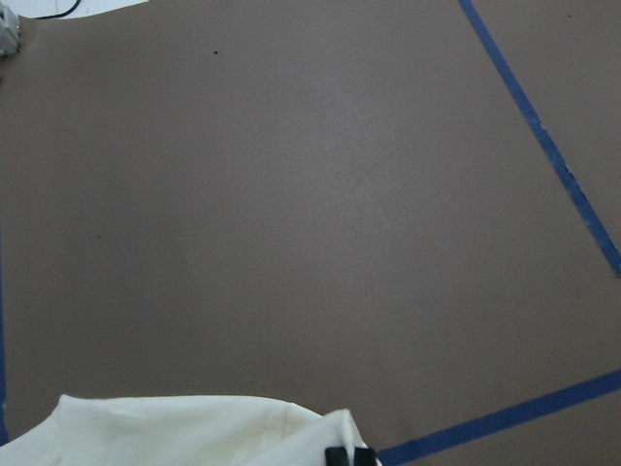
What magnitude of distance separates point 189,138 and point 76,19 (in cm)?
17.0

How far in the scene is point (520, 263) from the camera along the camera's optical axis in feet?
0.959

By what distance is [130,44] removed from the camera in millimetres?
379

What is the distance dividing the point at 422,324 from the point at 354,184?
0.350ft

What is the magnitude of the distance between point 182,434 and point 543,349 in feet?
0.723

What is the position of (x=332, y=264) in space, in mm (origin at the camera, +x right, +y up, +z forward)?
(14, -22, 298)

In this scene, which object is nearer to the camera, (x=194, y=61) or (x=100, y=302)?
(x=100, y=302)

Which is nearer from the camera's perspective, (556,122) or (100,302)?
(100,302)

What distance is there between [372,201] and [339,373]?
118 mm

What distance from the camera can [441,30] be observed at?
14.56 inches

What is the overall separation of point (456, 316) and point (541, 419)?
7.3 cm

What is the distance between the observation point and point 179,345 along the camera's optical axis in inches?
11.10

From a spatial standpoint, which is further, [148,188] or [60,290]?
[148,188]

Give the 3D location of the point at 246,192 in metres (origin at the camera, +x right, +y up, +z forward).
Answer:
(-0.046, 0.028, 0.320)

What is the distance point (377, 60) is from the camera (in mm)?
361

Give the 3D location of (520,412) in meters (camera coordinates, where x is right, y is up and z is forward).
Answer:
(0.120, -0.104, 0.258)

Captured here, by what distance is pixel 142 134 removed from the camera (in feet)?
1.128

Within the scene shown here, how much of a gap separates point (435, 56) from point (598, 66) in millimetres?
126

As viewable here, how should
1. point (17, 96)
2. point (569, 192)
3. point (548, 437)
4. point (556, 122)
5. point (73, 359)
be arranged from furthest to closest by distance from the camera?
point (17, 96) → point (556, 122) → point (569, 192) → point (73, 359) → point (548, 437)

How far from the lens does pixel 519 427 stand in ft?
0.838

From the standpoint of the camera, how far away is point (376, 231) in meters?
0.305

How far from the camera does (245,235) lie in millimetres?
308

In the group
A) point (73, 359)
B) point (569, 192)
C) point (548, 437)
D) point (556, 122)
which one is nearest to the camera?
point (548, 437)
